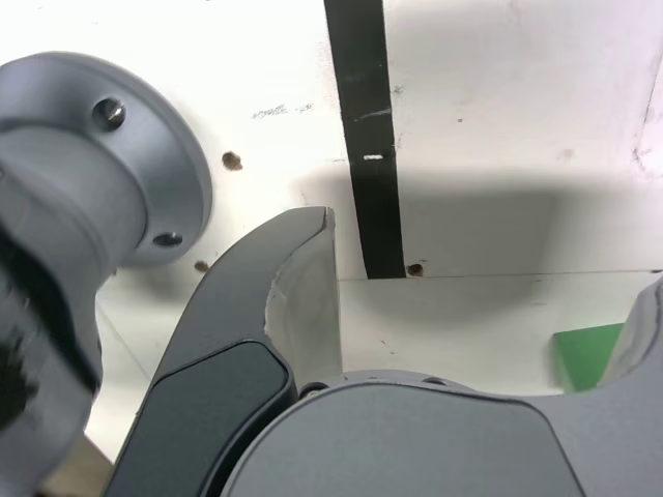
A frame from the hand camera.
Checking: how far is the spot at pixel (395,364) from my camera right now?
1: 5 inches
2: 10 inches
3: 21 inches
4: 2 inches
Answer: 2: 10 inches
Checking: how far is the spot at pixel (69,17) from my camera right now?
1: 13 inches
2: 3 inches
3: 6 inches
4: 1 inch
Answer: 3: 6 inches
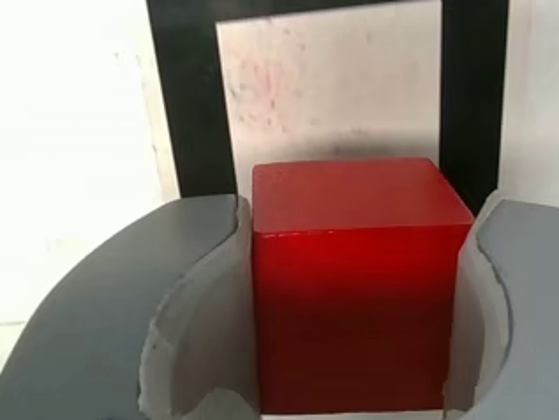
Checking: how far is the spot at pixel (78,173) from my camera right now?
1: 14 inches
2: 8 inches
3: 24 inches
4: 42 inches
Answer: 2: 8 inches
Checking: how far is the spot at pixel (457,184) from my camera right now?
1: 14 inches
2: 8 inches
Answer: 2: 8 inches
